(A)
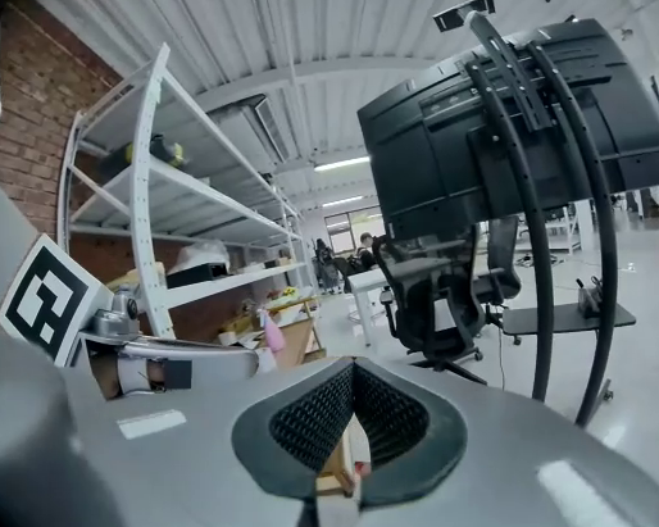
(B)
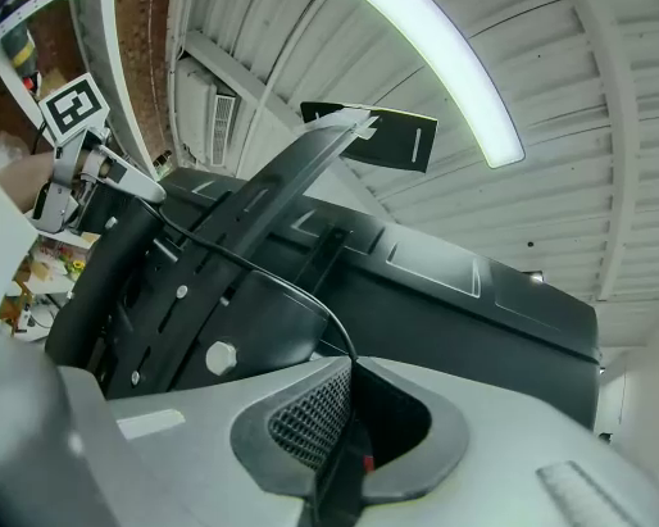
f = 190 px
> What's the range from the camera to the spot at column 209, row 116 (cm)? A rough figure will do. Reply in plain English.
The spot at column 209, row 116 sits about 157 centimetres away.
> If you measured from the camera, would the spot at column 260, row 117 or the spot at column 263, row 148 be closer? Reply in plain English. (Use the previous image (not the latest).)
the spot at column 260, row 117
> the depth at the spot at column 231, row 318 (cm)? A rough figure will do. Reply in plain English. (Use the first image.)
The spot at column 231, row 318 sits about 161 centimetres away.
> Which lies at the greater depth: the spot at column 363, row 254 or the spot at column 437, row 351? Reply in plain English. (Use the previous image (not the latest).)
The spot at column 363, row 254 is the farther one.
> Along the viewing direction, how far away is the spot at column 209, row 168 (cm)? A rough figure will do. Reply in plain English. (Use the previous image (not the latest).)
126 centimetres from the camera.
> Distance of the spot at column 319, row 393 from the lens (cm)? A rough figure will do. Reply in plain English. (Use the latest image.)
9 centimetres from the camera.
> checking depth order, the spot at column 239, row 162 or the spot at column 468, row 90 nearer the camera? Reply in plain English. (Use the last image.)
The spot at column 468, row 90 is closer to the camera.
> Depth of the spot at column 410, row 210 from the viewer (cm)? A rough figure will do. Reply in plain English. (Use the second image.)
Looks like 173 centimetres.
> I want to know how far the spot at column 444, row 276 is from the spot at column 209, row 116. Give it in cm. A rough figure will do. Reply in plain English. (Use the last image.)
246 centimetres or so.
